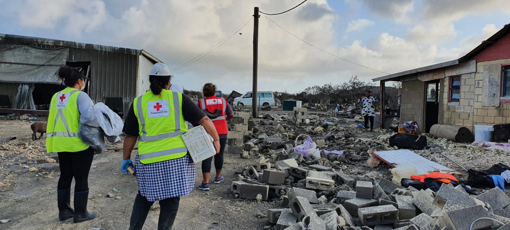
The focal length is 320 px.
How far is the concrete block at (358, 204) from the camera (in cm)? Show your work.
Opposite edges: (350, 214), (376, 200)
Physical span: about 32.7 cm
Span in pixels = sqrt((376 - 350)^2 + (214 - 200)^2) = 30 px
Distance from the camera = focal length * physical span / span in pixels = 320 * 32.7 / 30 = 348.8 cm
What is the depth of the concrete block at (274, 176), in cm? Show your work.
Opposite edges: (262, 175), (284, 178)
Physical span: about 33.3 cm
Span in pixels = sqrt((284 - 262)^2 + (178 - 175)^2) = 22 px
Distance from the camera = focal length * physical span / span in pixels = 320 * 33.3 / 22 = 484.4 cm
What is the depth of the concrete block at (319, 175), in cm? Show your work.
Opposite edges: (306, 173), (332, 176)
Physical span: about 39.4 cm
Span in pixels = sqrt((332 - 306)^2 + (176 - 173)^2) = 26 px
Distance from the camera = focal length * physical span / span in pixels = 320 * 39.4 / 26 = 484.9 cm
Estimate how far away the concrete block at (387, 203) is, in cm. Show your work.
Opposite edges: (378, 201), (397, 205)
Physical span: about 21.4 cm
Span in pixels = sqrt((397 - 378)^2 + (205 - 201)^2) = 19 px
Distance from the camera = focal length * physical span / span in pixels = 320 * 21.4 / 19 = 360.4 cm
